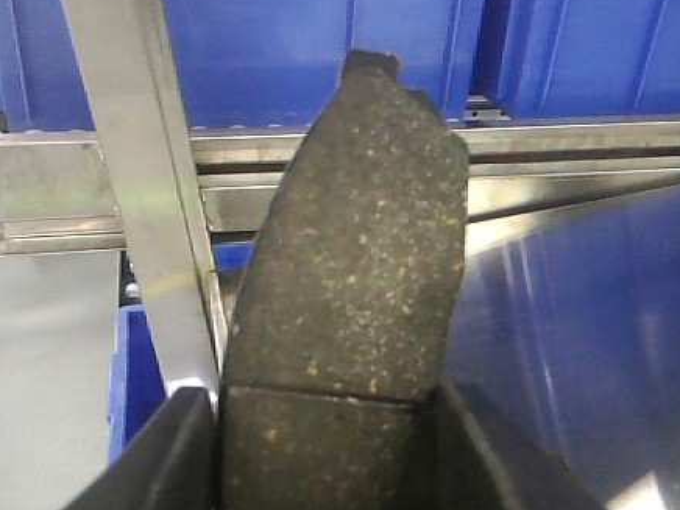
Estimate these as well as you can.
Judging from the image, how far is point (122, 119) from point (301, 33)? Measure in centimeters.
21.4 cm.
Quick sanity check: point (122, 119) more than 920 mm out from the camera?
No.
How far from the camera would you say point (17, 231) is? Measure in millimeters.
643 mm.
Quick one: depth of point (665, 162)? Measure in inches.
27.9 in.
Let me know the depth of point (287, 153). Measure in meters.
0.648 m.
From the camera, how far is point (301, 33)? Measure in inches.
27.1 in.
